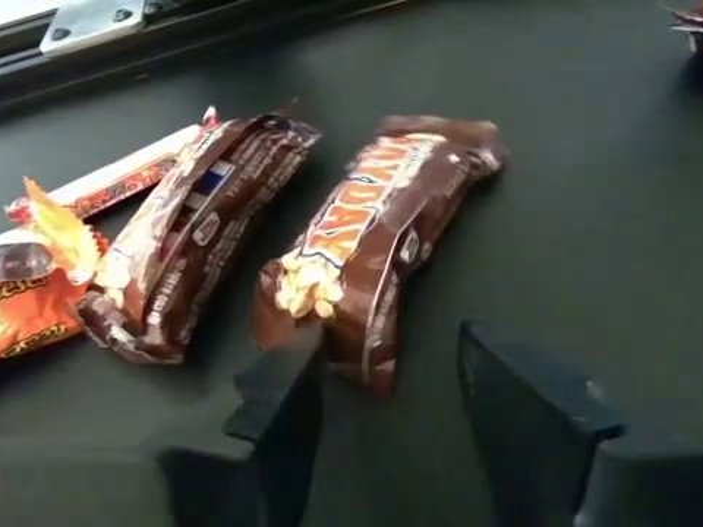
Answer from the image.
Distance from the claw tips to the brown crinkled-wrapper candy bar near (372, 236) is estimated at 2.7 cm.
